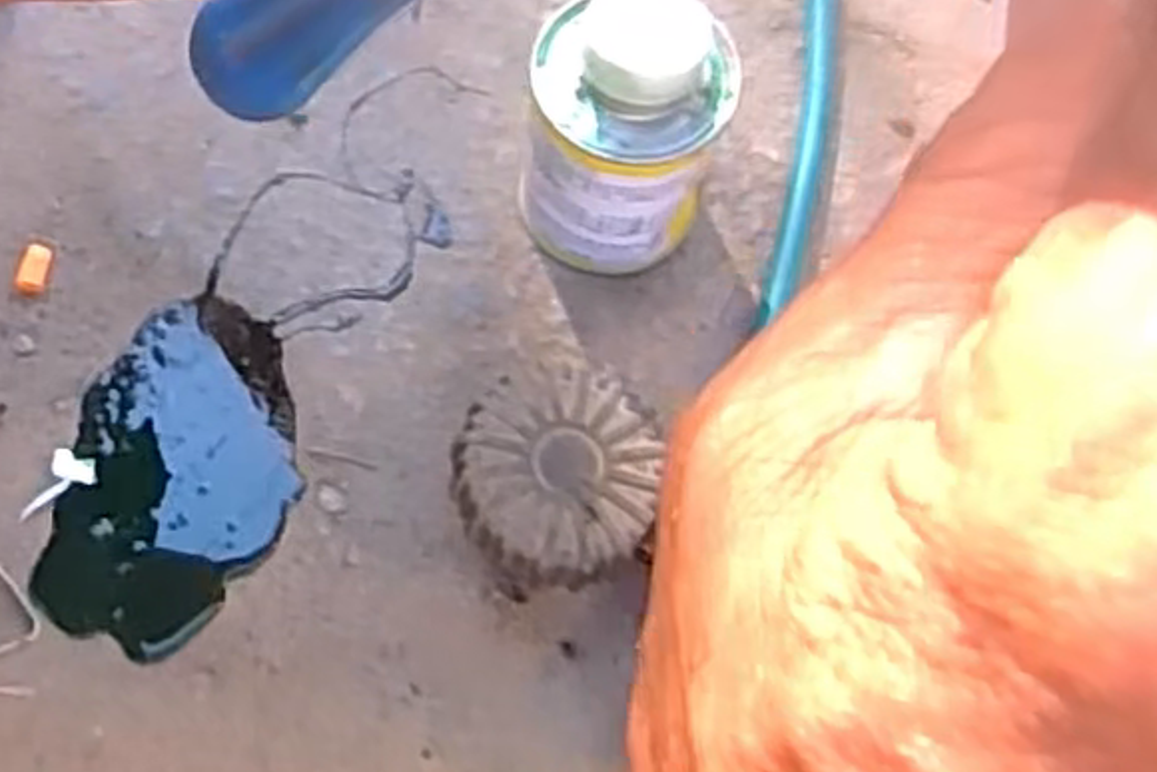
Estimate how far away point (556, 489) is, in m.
0.414
